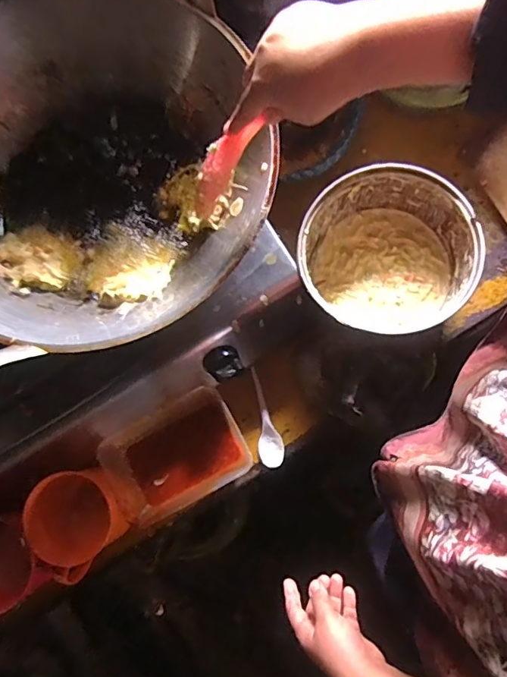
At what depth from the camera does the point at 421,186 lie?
0.606m

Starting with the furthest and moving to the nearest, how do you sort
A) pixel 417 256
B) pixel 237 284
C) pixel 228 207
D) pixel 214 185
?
pixel 417 256, pixel 237 284, pixel 228 207, pixel 214 185

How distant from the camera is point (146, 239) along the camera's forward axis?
56.5 cm

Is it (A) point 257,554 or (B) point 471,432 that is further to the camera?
(A) point 257,554

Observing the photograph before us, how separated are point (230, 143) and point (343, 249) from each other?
0.277 m

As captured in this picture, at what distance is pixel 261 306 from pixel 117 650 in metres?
1.089

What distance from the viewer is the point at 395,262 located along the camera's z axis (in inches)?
26.09

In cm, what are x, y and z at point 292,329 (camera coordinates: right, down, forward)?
(5.3, -1.1, 65.8)

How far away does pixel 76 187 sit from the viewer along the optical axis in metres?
0.635

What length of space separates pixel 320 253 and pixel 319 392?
0.197m

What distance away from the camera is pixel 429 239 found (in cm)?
66.8

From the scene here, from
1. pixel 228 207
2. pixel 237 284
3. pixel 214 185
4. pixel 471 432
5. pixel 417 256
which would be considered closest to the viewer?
pixel 471 432

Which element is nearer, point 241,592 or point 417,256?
point 417,256

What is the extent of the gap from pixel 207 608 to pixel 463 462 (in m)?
1.123

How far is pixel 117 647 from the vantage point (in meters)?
1.220

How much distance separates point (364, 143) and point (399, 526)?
20.90 inches

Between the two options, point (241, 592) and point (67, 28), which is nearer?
point (67, 28)

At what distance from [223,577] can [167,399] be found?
2.798 ft

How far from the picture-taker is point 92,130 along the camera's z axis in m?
0.619

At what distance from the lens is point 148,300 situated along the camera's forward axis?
20.93 inches

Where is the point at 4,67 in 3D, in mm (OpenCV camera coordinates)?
(-230, -251, 473)

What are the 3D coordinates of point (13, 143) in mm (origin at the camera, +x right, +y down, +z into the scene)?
(-280, -227, 591)

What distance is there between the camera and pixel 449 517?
0.340m
